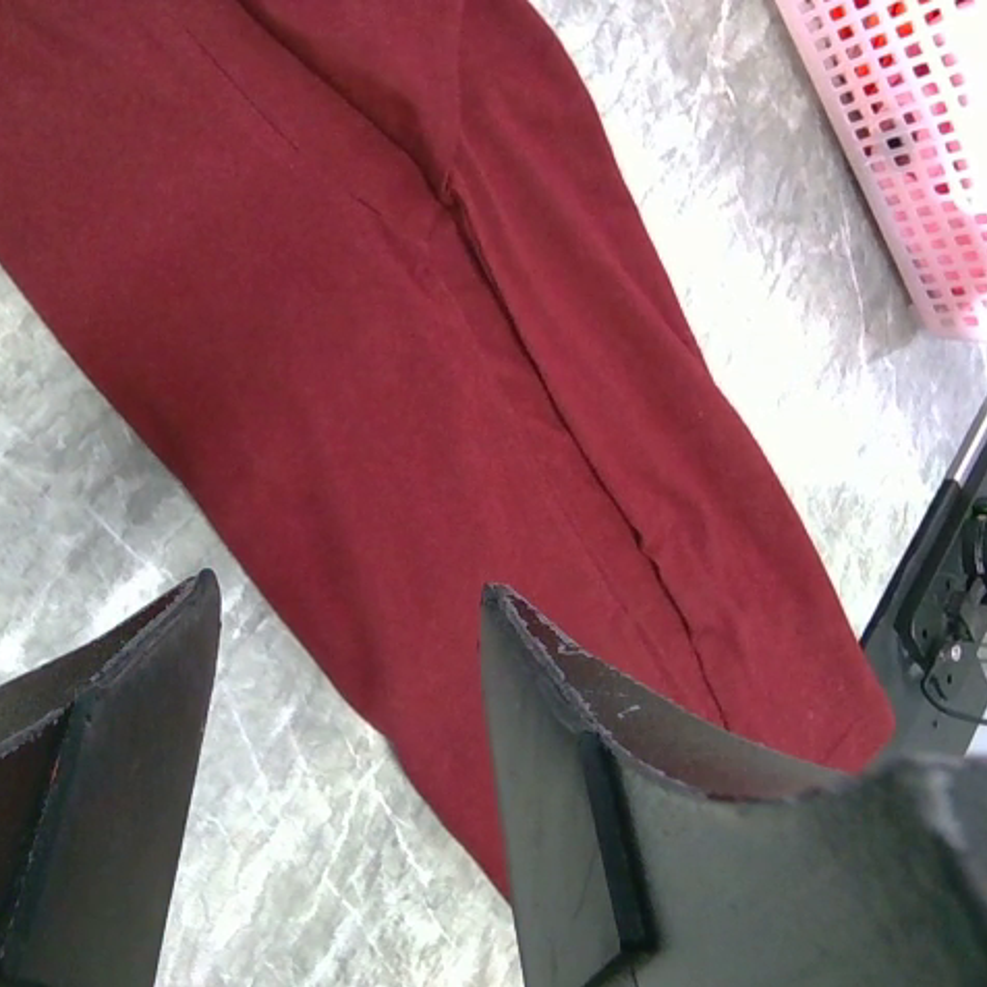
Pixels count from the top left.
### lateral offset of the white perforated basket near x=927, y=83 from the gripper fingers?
Right 27.4 cm

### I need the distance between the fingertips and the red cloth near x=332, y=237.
17.5 cm

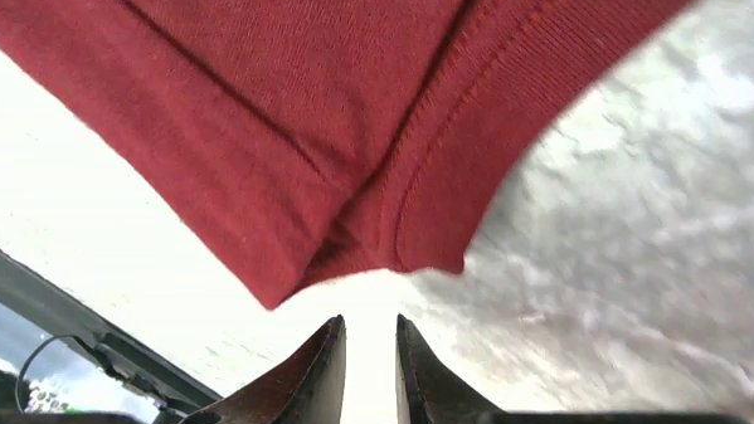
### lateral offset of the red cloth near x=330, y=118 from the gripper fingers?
Left 0.8 cm

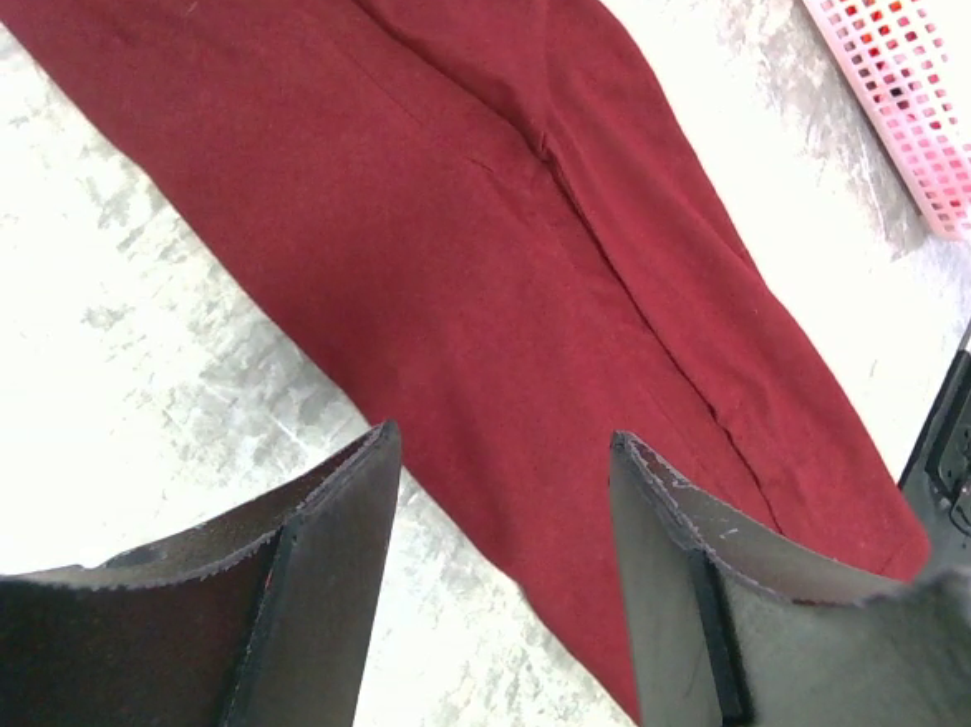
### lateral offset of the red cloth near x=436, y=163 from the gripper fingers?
Left 3.7 cm

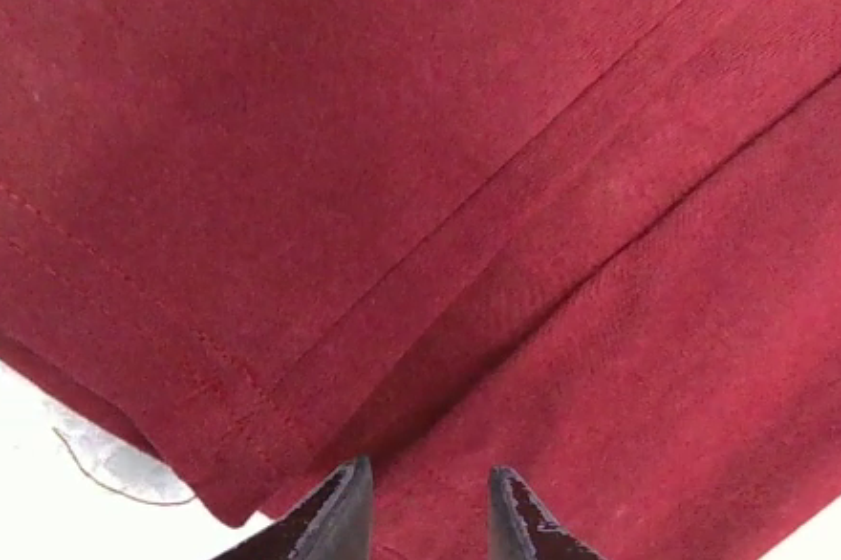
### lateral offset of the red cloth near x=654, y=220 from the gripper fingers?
Right 4.6 cm

